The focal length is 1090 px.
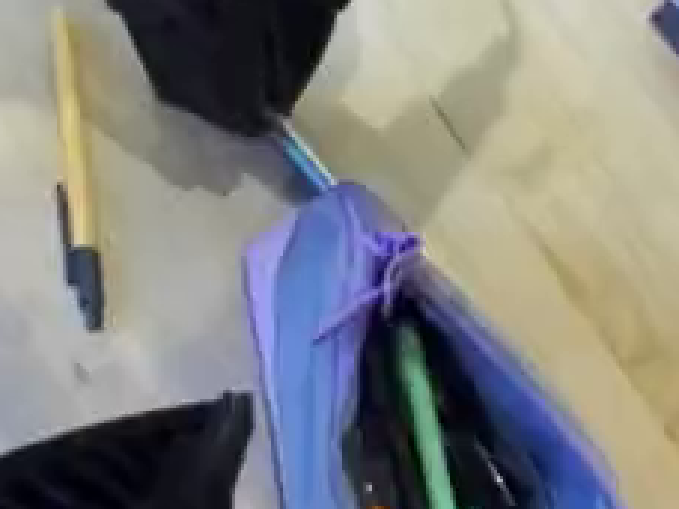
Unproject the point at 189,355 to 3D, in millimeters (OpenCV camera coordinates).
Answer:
(-62, 43, 466)

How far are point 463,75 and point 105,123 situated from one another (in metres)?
0.176

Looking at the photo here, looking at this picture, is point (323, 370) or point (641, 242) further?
point (641, 242)

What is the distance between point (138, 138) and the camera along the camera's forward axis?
496 mm

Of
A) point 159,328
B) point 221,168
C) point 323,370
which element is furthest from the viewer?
point 221,168

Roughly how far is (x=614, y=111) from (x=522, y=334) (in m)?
0.144

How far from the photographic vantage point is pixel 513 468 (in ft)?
1.415

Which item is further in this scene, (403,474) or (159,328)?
(159,328)

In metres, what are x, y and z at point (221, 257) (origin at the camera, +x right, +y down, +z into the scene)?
(-0.050, 0.002, 0.486)

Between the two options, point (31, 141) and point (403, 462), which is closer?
point (403, 462)

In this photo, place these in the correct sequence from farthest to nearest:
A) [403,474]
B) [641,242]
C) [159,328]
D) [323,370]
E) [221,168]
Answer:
1. [641,242]
2. [221,168]
3. [159,328]
4. [403,474]
5. [323,370]

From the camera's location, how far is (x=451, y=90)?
0.548 metres

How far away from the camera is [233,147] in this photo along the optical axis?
0.507m

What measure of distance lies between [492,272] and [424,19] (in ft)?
0.454

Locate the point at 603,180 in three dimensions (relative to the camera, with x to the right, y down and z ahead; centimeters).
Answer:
(13.6, -3.9, 55.2)

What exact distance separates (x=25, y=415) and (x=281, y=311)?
106mm

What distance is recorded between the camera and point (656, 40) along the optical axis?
598mm

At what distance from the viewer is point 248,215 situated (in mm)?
496

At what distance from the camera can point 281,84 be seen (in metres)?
0.473

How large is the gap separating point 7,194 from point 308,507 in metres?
0.184

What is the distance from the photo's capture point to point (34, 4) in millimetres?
508

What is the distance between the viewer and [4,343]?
0.450 meters

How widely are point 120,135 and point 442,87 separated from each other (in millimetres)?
158
